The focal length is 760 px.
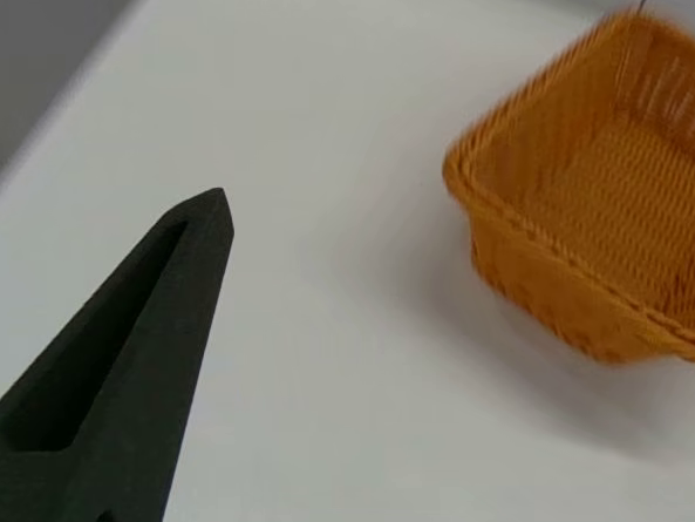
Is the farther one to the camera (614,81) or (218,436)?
(614,81)

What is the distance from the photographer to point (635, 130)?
604 millimetres

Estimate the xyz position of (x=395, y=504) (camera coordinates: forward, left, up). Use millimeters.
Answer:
(391, -26, -125)

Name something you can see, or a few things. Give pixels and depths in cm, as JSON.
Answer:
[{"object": "basket", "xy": [641, 184], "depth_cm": 56.7}]

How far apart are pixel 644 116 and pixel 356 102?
242 millimetres

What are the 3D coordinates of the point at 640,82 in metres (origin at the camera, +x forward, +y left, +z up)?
(0.585, -0.238, 0.146)

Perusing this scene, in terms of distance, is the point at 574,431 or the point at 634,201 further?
the point at 634,201

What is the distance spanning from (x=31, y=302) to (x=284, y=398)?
0.142m

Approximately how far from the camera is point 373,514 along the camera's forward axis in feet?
1.268

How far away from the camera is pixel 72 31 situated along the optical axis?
87.9 cm

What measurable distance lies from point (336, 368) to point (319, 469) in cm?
5.9

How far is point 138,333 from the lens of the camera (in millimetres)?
91

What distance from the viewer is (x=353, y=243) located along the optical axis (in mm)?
486

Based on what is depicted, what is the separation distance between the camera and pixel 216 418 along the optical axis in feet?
1.327

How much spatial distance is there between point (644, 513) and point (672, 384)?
0.306ft

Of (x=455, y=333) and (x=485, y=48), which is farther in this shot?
(x=485, y=48)

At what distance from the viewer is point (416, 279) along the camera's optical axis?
47.8 cm

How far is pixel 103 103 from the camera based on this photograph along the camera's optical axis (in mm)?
520
